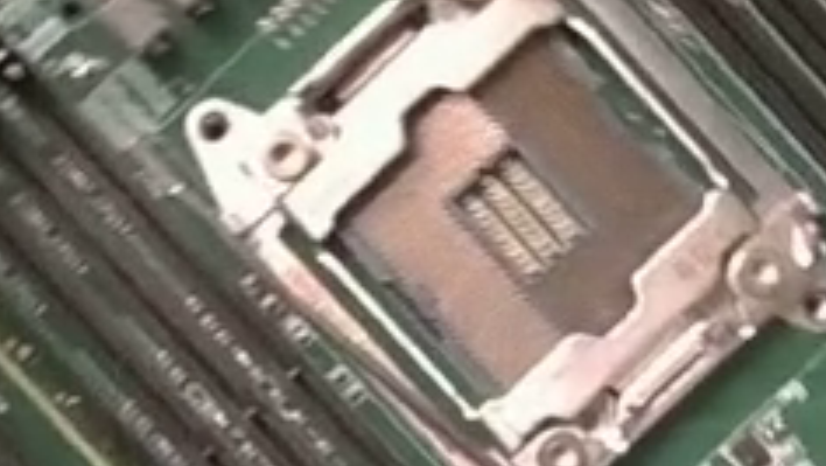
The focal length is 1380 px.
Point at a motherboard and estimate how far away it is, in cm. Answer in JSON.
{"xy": [232, 289], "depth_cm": 23.9}
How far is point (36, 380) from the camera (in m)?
0.242
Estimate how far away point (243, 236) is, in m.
0.240
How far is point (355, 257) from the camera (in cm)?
24.0
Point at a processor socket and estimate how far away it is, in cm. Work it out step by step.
Location: (512, 208)
Opposite edges: (350, 31), (685, 394)
Size in the image = √((685 − 350)² + (394 − 31)²) = 494 px
Real size ≈ 8.4 cm
Depth = focal length × real size / size in the image = 1380 × 8.4 / 494 = 23.5 cm
